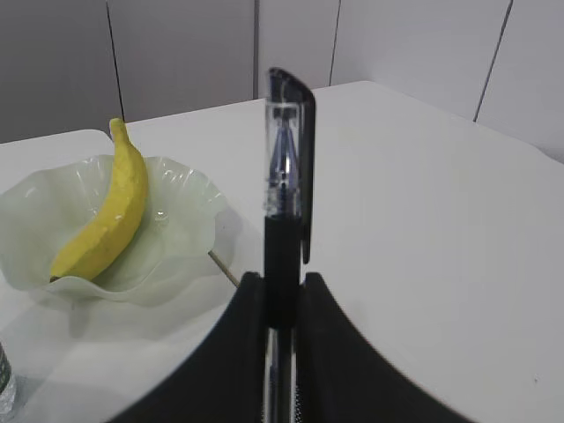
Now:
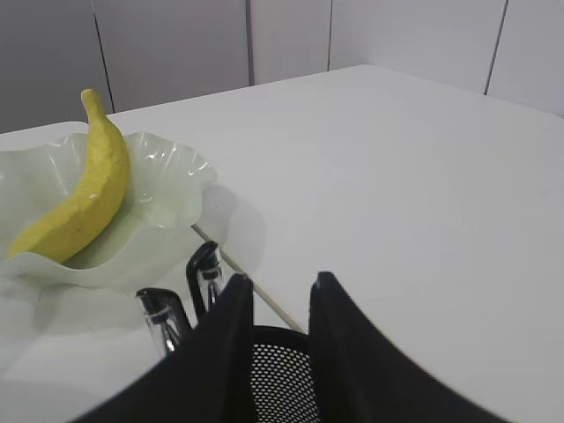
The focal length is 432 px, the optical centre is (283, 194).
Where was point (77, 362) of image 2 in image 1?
[109, 368]
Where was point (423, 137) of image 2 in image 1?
[413, 165]
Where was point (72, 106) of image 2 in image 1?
[81, 100]
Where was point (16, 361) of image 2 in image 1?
[57, 365]
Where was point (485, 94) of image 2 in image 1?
[475, 121]
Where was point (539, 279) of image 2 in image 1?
[500, 312]
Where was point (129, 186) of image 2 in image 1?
[148, 205]
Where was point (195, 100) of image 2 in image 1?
[204, 112]
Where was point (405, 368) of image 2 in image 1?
on the gripper
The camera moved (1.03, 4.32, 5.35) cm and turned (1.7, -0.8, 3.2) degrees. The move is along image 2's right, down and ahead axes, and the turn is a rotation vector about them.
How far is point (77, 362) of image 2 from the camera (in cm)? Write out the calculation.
In image 1: (109, 368)
Lens distortion: small
With the camera's turn undone = (109, 368) rotated by (-1.7, 0.8, -3.2) degrees = (124, 391)
Parallax in x = 124 - 77 = 47 px
Pixels from centre = 124 - 283 = -159 px
Depth = (focal length * move right - pixels from centre * move ahead) / parallax = (432 * 1.03 - (-159) * 5.35) / 47 = (444.96 - (-850.65)) / 47 = 1295.61 / 47 = 27.6 cm
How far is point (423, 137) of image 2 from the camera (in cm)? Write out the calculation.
In image 1: (413, 165)
Lens distortion: small
With the camera's turn undone = (413, 165) rotated by (-1.7, 0.8, -3.2) degrees = (418, 170)
Parallax in y = 170 - 137 = 33 px
Pixels from centre = 170 - 194 = -24 px
Depth = (focal length * move down - pixels from centre * move ahead) / parallax = (432 * 4.32 - (-24) * 5.35) / 33 = (1866.24 - (-128.4)) / 33 = 1994.64 / 33 = 60.4 cm
